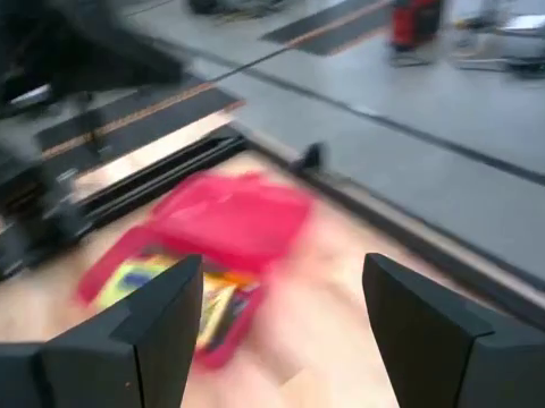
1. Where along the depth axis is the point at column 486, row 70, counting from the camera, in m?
About 2.865m.
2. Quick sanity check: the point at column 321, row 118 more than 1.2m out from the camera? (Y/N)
Y
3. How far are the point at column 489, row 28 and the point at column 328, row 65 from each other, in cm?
Somewhere around 132.3cm.
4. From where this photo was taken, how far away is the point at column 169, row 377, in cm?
Somewhere near 7.4cm.
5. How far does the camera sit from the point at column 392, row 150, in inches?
The point at column 392, row 150 sits about 89.4in away.
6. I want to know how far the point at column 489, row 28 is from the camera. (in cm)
I'd say 313.5cm.
